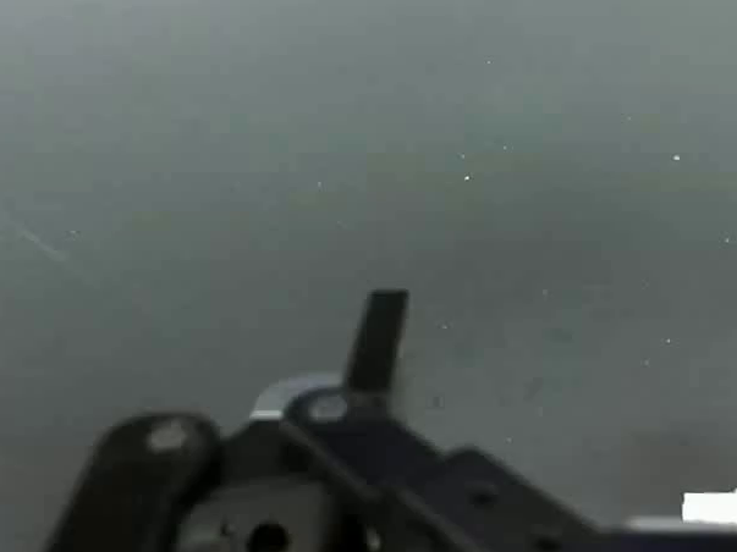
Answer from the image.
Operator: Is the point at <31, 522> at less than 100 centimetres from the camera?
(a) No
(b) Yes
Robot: b
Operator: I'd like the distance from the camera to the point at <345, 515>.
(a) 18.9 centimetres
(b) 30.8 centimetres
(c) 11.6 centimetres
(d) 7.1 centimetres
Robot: c
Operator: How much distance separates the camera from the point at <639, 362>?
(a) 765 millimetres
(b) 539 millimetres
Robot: b
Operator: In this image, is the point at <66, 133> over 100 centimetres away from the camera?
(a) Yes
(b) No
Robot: b
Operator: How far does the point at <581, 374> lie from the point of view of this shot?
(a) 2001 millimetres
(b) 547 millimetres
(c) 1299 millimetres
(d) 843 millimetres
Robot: b
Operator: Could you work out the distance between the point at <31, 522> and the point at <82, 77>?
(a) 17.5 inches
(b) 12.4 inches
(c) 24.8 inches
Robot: b
